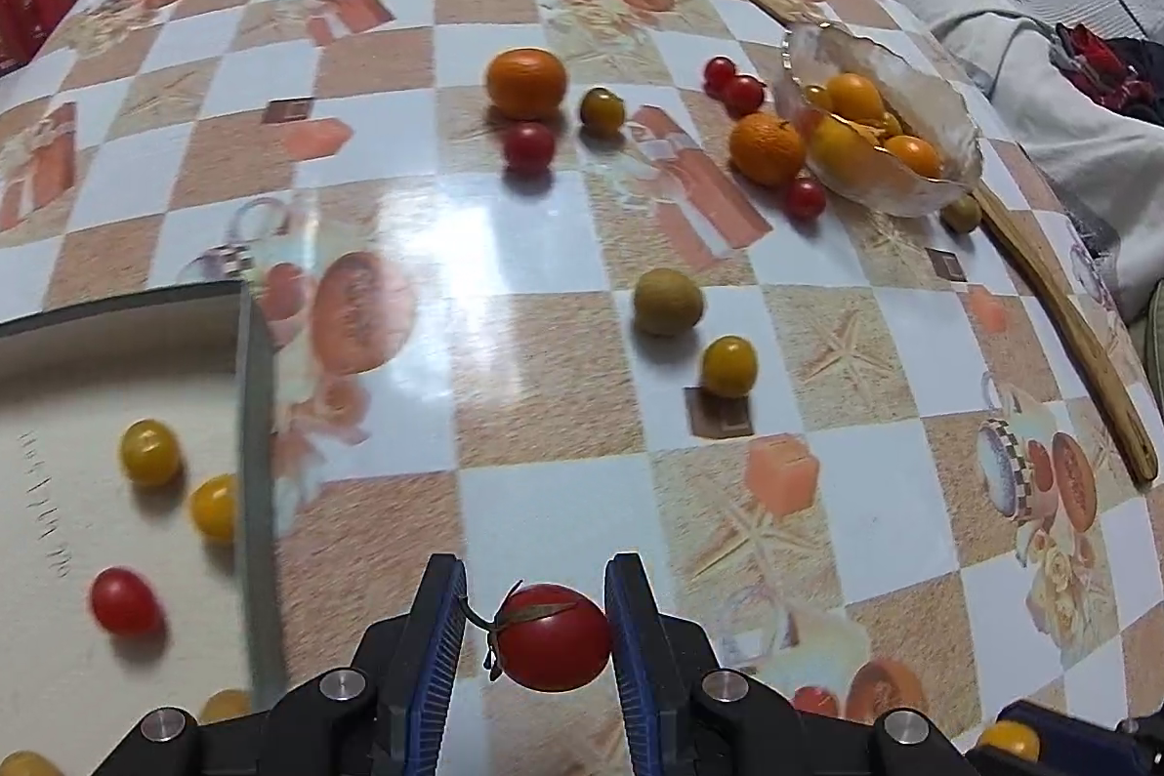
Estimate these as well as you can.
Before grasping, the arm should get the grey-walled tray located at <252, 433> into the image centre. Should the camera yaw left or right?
Left

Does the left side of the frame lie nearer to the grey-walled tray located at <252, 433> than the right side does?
Yes

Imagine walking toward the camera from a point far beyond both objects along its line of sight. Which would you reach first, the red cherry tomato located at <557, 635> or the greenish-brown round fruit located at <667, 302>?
The greenish-brown round fruit

